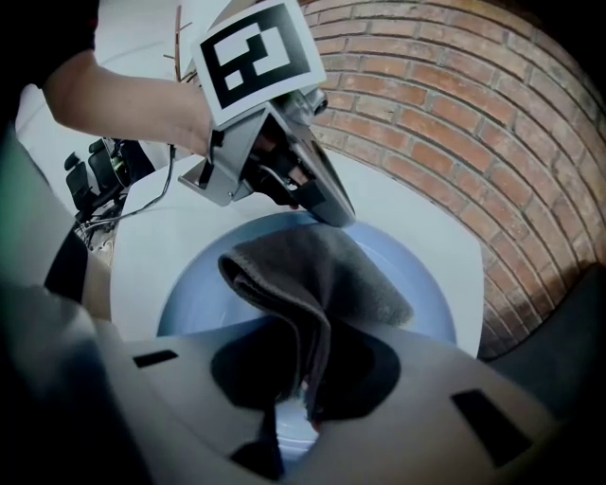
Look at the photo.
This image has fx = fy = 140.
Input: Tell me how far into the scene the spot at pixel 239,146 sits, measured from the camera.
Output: 7.0cm
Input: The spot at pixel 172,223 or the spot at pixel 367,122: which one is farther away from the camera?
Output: The spot at pixel 367,122
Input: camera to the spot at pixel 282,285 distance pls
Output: 9.2cm
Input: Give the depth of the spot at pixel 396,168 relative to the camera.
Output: 33.0cm
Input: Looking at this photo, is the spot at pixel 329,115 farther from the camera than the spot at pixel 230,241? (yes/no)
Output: Yes
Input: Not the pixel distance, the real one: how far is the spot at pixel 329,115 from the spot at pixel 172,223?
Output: 52.0cm
